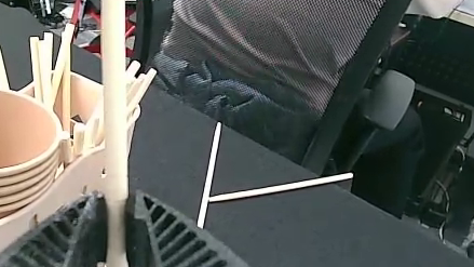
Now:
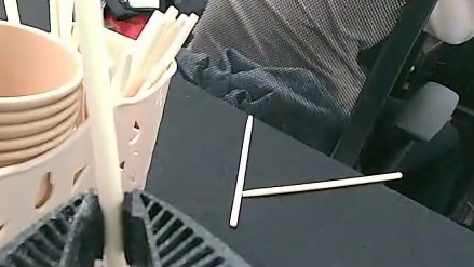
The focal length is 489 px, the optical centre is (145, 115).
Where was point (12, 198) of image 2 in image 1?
[8, 239]
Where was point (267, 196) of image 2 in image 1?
[230, 200]
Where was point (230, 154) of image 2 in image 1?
[199, 161]
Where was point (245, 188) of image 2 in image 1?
[212, 194]
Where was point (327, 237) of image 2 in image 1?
[282, 236]
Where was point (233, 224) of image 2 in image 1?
[200, 227]
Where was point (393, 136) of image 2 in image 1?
[357, 129]
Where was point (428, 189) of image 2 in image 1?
[394, 174]
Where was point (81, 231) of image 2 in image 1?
on the gripper
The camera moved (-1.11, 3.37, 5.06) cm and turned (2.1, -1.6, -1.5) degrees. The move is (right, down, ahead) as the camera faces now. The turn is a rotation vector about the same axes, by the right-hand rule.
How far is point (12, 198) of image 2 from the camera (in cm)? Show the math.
In image 1: (8, 239)
Lens distortion: small
With the camera's turn undone = (8, 239) rotated by (-2.1, 1.6, 1.5) degrees = (18, 254)
Parallax in y = 254 − 198 = 56 px
Pixels from centre = 254 − 115 = 139 px
Depth = (focal length × move down − pixels from centre × move ahead) / parallax = (489 × 3.37 − 139 × 5.06) / 56 = (1647.93 − 703.34) / 56 = 944.59 / 56 = 16.9 cm
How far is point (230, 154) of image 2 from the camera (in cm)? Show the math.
In image 1: (199, 161)
Lens distortion: small
With the camera's turn undone = (199, 161) rotated by (-2.1, 1.6, 1.5) degrees = (212, 181)
Parallax in y = 181 − 154 = 27 px
Pixels from centre = 181 − 115 = 66 px
Depth = (focal length × move down − pixels from centre × move ahead) / parallax = (489 × 3.37 − 66 × 5.06) / 27 = (1647.93 − 333.96) / 27 = 1313.97 / 27 = 48.7 cm
